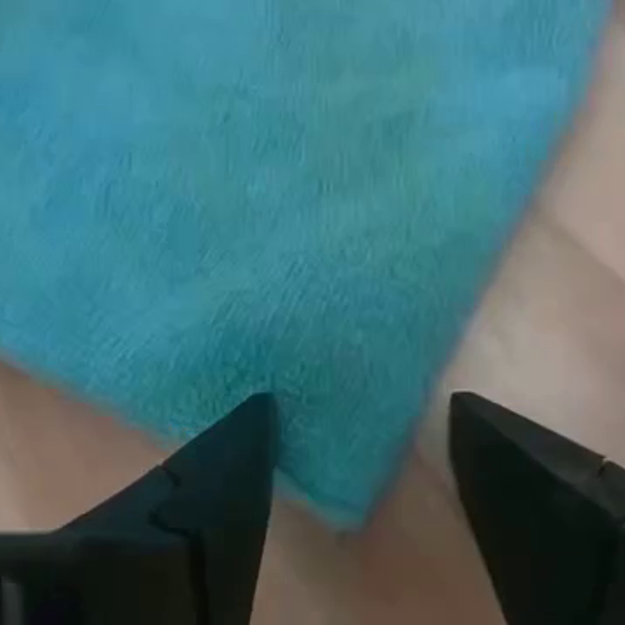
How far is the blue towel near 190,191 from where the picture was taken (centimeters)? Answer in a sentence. Along the camera's viewing axis, the blue towel is 13.0cm out.
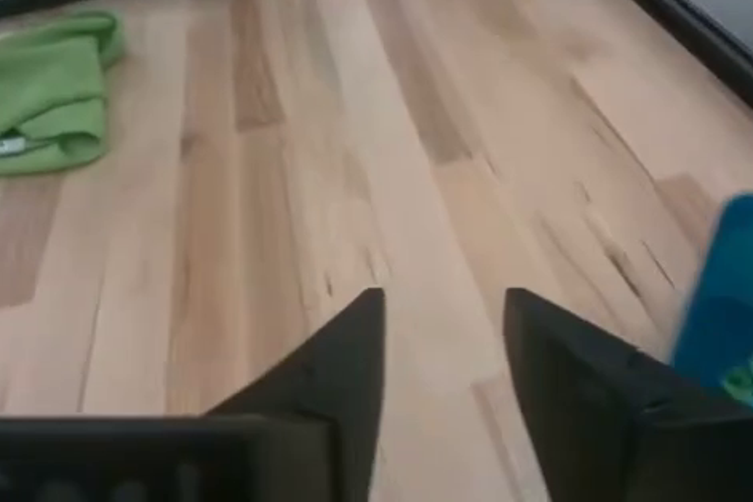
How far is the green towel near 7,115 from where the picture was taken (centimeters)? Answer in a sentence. Along the camera's viewing axis, the green towel near 7,115 is 39.0cm out.
